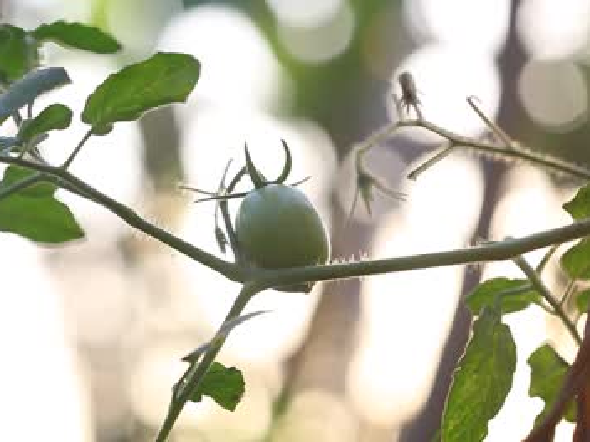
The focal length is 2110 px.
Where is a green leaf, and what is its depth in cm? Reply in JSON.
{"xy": [141, 89], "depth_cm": 67.9}
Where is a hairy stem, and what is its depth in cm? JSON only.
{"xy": [548, 297], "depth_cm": 71.2}
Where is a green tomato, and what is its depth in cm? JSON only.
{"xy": [280, 230], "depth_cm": 65.9}
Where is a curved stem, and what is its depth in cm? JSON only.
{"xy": [114, 208], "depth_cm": 63.9}
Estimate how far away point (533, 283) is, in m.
0.71
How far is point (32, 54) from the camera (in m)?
0.74
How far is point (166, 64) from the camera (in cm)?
67.3
